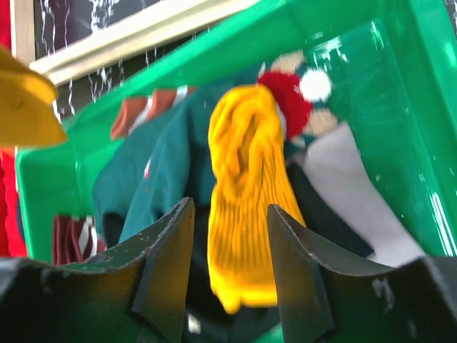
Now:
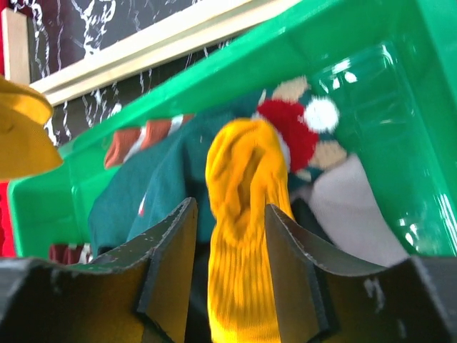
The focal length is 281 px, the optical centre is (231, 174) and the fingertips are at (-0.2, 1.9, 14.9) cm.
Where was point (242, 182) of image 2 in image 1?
[241, 145]
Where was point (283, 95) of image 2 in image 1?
[281, 67]
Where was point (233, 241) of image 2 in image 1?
[232, 199]
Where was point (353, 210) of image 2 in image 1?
[343, 173]
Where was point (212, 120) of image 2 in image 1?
[215, 88]
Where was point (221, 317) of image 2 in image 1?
[220, 266]
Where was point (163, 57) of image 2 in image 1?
[168, 35]
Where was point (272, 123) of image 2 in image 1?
[271, 91]
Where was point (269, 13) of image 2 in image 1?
out of view
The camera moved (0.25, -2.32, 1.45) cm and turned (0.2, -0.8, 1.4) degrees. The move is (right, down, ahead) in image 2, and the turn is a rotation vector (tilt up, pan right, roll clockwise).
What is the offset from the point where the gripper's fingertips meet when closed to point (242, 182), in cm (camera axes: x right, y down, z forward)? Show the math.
In image 1: (241, 145)
Lens distortion: small
With the camera's turn undone = (241, 145) rotated by (-0.2, 0.8, -1.4) degrees = (244, 146)
Shift in y = 146 - 182 = -36 px
Pixels from centre = 146 - 174 = -28 px
Depth = (focal length · move down - pixels from centre · move ahead) / shift = (281 · (-2.32) - (-28) · 1.45) / (-36) = (-651.92 - (-40.6)) / (-36) = -611.32 / (-36) = 17.0 cm
Right of the camera = (x - centre x) · depth / focal length = (242 - 231) · 17.0 / 281 = 0.7 cm
Down from the camera = (y - centre y) · depth / focal length = (182 - 174) · 17.0 / 281 = 0.5 cm
From the fingertips = (right, down, depth) - fingertips = (0.7, 0.5, 17.0) - (-0.2, 1.9, 14.9) = (0.9, -1.4, 2.1) cm
Would the fingertips close on that exact spot? no
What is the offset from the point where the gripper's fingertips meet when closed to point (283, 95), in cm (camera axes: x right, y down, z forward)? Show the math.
In image 1: (281, 67)
Lens distortion: small
With the camera's turn undone = (281, 67) rotated by (-0.2, 0.8, -1.4) degrees = (282, 67)
Shift in y = 67 - 95 = -28 px
Pixels from centre = 67 - 174 = -107 px
Depth = (focal length · move down - pixels from centre · move ahead) / shift = (281 · (-2.32) - (-107) · 1.45) / (-28) = (-651.92 - (-155.15)) / (-28) = -496.77 / (-28) = 17.7 cm
Right of the camera = (x - centre x) · depth / focal length = (283 - 231) · 17.7 / 281 = 3.3 cm
Down from the camera = (y - centre y) · depth / focal length = (95 - 174) · 17.7 / 281 = -5.0 cm
From the fingertips = (right, down, depth) - fingertips = (3.3, -5.0, 17.7) - (-0.2, 1.9, 14.9) = (3.5, -6.9, 2.8) cm
Would the fingertips close on that exact spot? no
